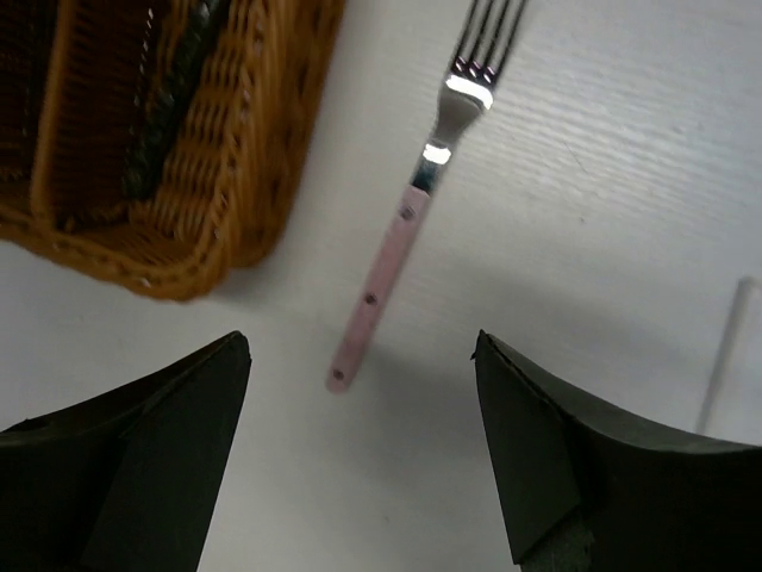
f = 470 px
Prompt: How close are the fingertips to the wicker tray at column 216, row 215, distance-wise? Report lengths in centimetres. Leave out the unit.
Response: 9.0

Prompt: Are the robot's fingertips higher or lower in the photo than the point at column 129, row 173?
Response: lower

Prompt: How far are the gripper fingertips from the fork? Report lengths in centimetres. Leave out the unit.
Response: 15.4

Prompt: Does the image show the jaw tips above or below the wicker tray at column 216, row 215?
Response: below

